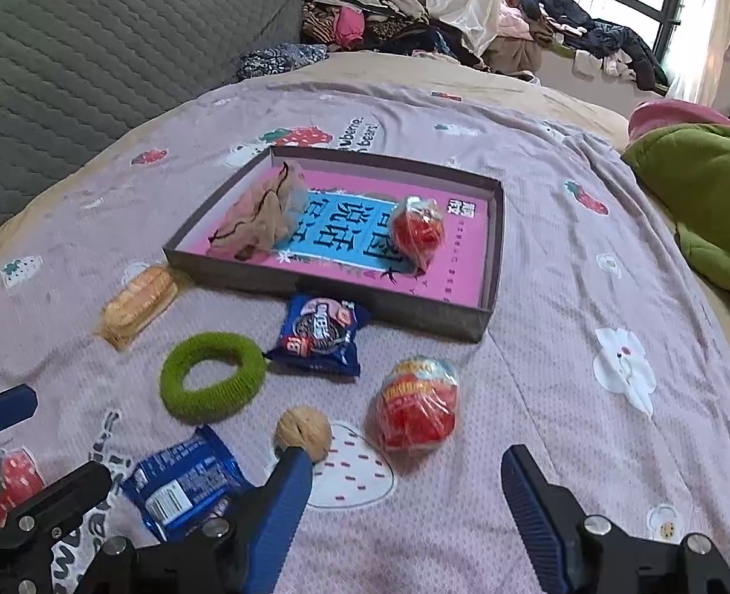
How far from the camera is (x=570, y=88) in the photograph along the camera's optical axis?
6.662 ft

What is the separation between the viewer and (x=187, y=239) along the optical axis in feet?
1.130

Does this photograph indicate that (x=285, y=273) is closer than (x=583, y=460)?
No

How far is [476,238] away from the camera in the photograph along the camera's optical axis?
0.367 meters

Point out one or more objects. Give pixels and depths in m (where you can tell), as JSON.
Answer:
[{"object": "walnut", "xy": [303, 431], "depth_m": 0.195}, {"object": "shallow box tray", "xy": [328, 290], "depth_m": 0.287}, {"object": "green fuzzy ring", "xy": [213, 376]}, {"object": "blue cookie pack", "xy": [321, 332], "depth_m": 0.256}]

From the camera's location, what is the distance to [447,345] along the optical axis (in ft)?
0.918

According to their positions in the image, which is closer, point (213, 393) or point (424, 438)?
point (424, 438)

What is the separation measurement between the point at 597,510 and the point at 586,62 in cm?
279.2

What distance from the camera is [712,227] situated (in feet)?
1.274

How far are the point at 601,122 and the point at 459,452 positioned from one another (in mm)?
1215

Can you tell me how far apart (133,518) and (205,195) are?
1.243ft

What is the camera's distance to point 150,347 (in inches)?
10.67

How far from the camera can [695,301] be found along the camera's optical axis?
319 millimetres

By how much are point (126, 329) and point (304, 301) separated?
0.516 ft

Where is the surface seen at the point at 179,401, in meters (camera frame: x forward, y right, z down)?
(0.215, -0.123, 0.062)

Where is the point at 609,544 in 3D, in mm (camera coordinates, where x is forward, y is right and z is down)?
(53, 52, 51)

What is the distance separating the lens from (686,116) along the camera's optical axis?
17.75 inches

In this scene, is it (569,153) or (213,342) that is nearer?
(213,342)
